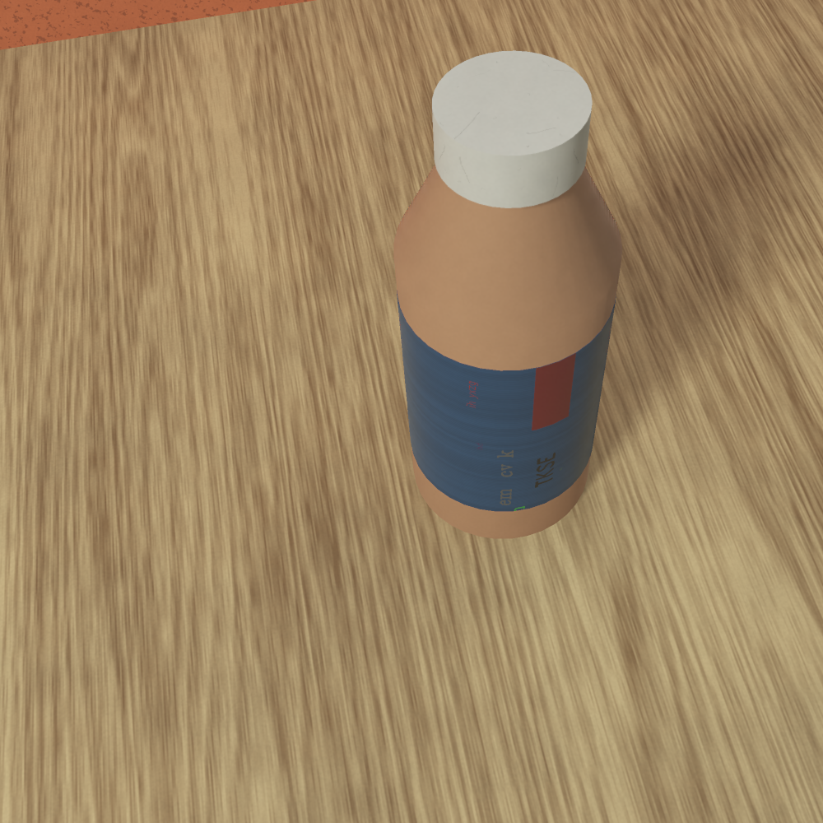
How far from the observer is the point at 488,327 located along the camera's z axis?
0.222 metres

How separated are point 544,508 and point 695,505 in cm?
4.4

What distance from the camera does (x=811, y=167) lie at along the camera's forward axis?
1.211 ft

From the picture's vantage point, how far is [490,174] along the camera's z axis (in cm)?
20.0

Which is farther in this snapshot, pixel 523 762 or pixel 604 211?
pixel 523 762

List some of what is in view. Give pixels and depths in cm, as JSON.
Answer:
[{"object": "bottle", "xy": [506, 297], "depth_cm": 21.8}]

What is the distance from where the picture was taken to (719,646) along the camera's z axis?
27.3 centimetres

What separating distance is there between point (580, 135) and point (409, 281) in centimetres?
4.9

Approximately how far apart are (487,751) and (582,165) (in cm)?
14.0

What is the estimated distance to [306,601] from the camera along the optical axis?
0.286 meters

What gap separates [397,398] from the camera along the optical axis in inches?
12.69

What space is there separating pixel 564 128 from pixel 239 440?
153 millimetres

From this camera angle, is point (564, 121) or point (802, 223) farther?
point (802, 223)

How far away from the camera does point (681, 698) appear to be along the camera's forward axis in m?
0.266

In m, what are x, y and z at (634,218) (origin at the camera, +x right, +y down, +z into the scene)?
(0.074, -0.064, 0.359)

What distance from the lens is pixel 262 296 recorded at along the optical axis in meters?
0.348

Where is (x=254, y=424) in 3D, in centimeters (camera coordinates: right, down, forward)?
(-4.6, 0.4, 32.0)

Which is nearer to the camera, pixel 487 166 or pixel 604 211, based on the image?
pixel 487 166
